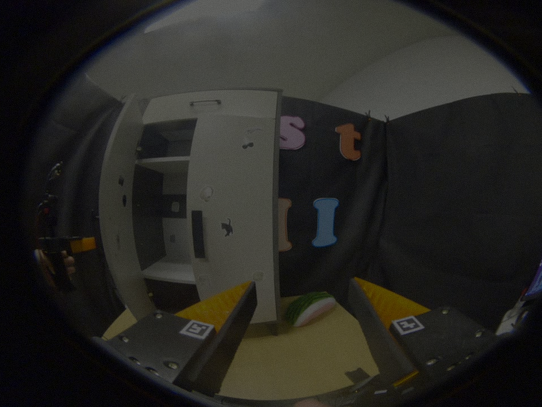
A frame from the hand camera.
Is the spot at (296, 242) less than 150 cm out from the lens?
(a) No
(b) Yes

(b) Yes

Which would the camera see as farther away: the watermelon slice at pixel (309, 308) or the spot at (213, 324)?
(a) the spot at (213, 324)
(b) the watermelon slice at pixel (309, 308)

(b) the watermelon slice at pixel (309, 308)

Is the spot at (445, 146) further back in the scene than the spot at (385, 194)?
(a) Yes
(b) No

(b) No

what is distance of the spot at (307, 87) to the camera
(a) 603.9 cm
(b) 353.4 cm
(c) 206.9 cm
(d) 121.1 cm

(c) 206.9 cm

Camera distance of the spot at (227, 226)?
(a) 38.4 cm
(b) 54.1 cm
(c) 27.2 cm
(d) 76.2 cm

(b) 54.1 cm

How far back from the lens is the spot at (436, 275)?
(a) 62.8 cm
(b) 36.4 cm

(a) 62.8 cm

